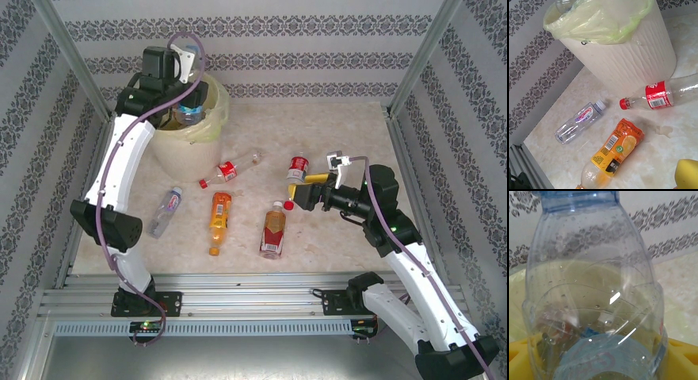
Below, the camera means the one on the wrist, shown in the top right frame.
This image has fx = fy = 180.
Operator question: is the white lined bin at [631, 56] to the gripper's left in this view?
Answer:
Nope
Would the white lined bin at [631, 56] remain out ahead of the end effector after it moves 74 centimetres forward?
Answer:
Nope
